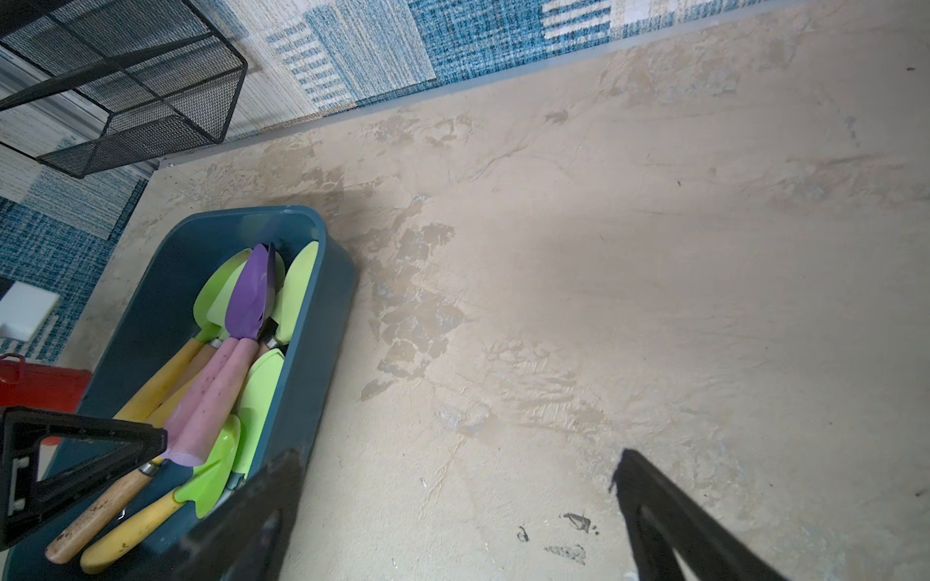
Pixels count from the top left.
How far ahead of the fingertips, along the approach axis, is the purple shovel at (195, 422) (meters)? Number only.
0.125

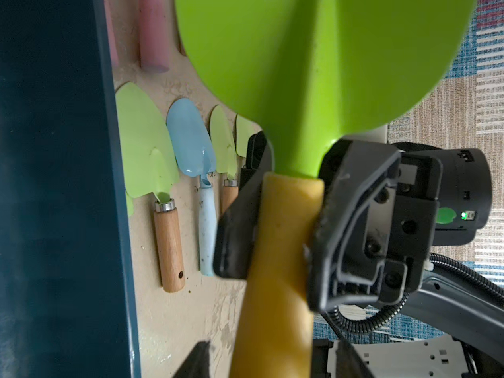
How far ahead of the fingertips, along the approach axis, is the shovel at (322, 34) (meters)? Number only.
0.018

